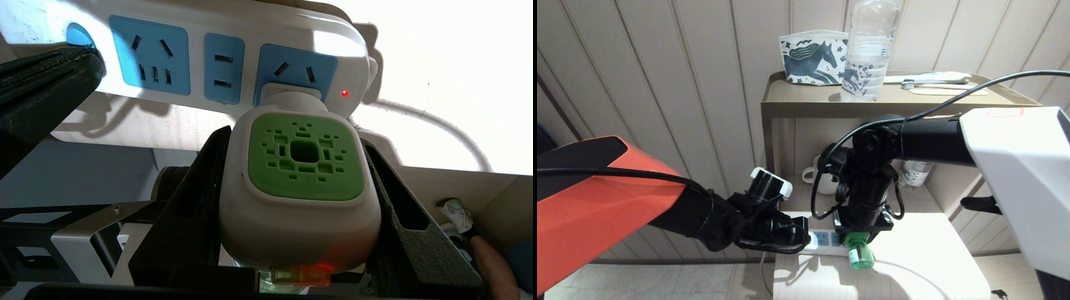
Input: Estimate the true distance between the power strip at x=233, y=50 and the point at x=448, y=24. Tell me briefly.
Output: Looks like 12.1 centimeters.
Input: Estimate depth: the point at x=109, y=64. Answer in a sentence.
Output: The camera is 14.4 centimeters from the point at x=109, y=64.
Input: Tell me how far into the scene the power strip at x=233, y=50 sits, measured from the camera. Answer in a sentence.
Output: I'd say 12.9 centimeters.
